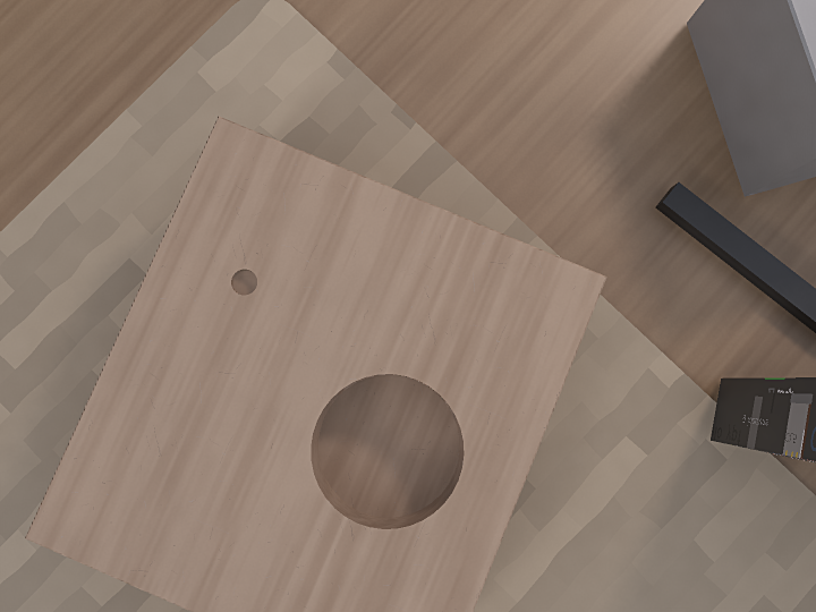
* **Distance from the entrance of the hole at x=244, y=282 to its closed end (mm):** 3mm
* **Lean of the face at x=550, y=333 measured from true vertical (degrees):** 90°
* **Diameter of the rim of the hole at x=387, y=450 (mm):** 47mm
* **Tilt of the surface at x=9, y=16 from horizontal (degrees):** 0°
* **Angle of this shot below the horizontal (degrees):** 84°
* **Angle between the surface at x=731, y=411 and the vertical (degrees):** 0°
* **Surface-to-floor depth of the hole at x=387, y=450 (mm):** 20mm
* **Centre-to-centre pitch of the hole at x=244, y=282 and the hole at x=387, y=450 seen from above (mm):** 69mm
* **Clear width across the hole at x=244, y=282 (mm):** 8mm
